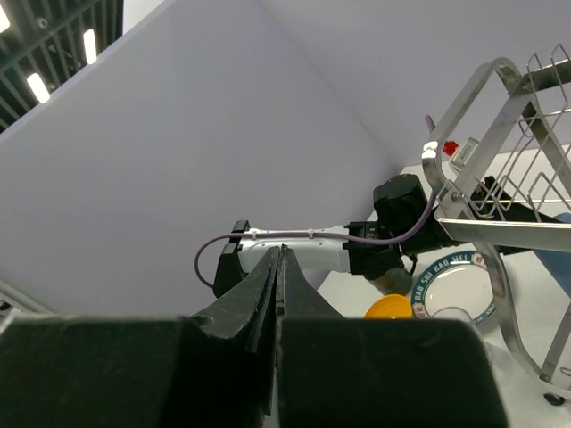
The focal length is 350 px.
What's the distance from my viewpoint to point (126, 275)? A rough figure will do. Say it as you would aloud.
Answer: eighty-eight centimetres
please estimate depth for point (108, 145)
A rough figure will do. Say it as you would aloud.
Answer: eighty-seven centimetres
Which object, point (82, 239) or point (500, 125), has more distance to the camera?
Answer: point (82, 239)
